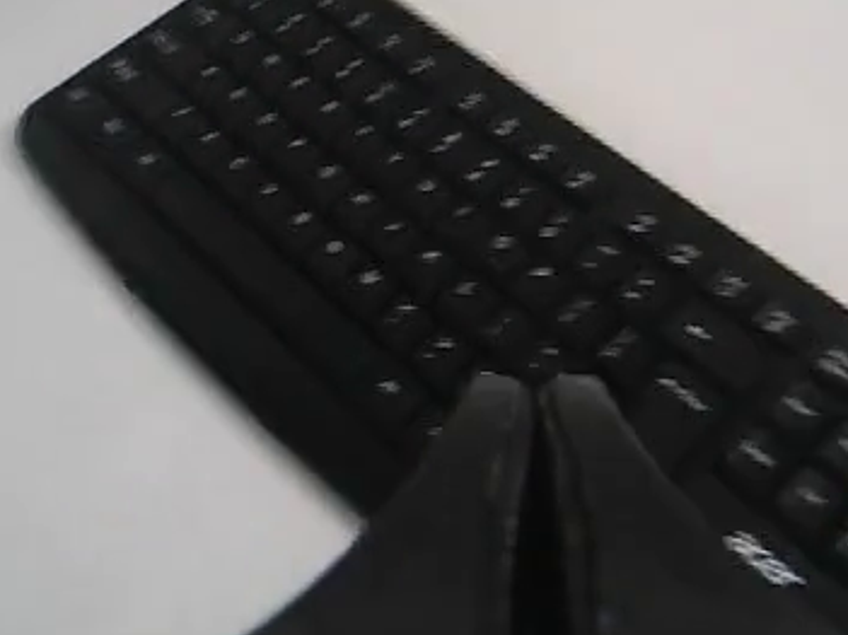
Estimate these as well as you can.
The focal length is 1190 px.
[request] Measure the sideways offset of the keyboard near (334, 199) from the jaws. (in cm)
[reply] left: 6.2
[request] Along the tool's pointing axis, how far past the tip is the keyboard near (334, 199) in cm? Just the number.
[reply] 28.8
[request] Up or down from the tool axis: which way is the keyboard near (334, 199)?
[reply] down
